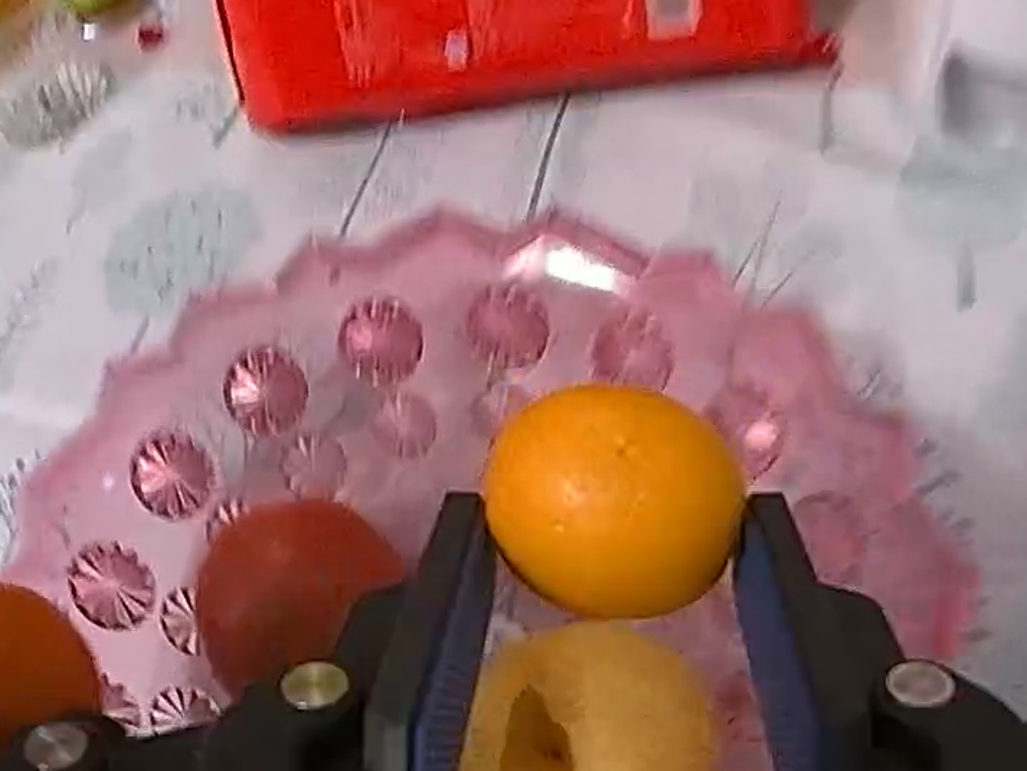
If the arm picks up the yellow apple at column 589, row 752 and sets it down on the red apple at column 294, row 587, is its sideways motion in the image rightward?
no
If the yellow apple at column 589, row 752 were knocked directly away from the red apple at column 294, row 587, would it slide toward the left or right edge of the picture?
right
